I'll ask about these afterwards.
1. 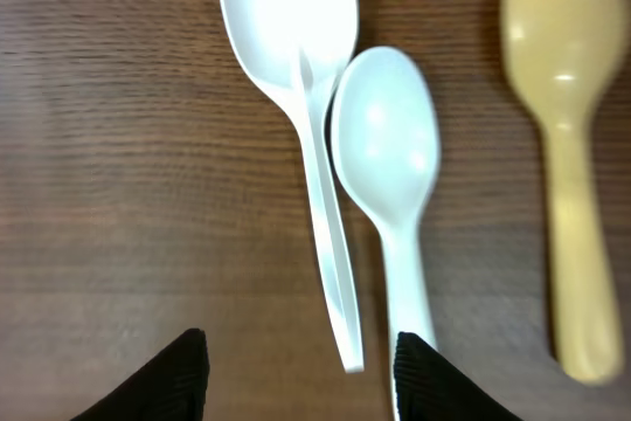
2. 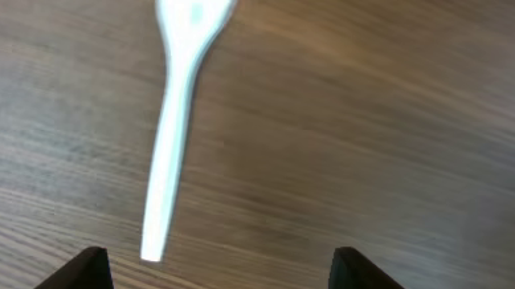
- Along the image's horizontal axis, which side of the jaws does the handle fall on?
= left
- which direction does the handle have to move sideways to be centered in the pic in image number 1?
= left
